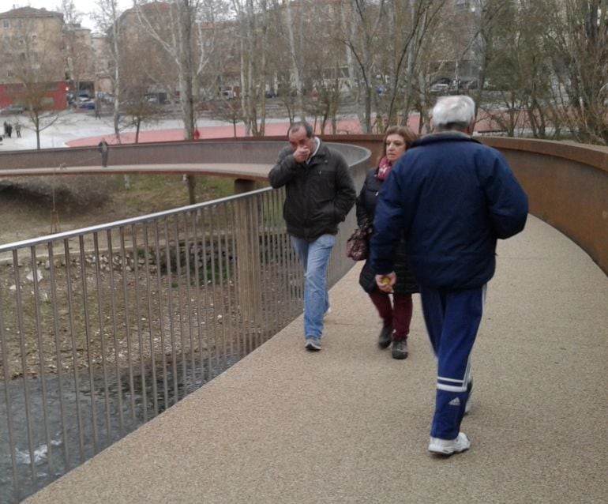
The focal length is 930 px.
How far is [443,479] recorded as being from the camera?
4.52 meters

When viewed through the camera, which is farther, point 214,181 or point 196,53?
point 196,53

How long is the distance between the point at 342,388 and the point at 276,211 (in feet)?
8.02

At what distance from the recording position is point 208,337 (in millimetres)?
6559

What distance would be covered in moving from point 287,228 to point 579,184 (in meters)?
6.02

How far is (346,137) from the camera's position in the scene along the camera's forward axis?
28.1 meters

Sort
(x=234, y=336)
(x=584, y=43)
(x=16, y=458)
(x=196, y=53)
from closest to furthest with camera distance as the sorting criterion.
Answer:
1. (x=16, y=458)
2. (x=234, y=336)
3. (x=584, y=43)
4. (x=196, y=53)

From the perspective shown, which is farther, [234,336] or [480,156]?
[234,336]

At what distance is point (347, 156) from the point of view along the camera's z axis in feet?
63.7

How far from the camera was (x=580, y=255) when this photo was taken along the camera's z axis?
11.4 meters

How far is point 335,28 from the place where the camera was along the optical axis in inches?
1473

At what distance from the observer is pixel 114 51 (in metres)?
55.7

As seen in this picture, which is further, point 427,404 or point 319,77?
point 319,77

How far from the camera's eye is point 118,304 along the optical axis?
208 inches

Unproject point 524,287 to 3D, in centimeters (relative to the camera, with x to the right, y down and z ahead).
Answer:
(228, 36, 956)

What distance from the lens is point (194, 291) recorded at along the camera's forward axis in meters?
6.34

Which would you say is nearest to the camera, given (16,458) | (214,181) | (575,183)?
(16,458)

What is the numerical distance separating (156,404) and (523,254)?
281 inches

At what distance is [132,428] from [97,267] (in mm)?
1014

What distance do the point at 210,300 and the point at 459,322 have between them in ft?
8.16

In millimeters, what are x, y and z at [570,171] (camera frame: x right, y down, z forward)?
(3640, -1105, 12641)

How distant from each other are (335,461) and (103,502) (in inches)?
47.0

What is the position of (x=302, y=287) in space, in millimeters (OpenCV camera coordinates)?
(-19, 335, 8812)
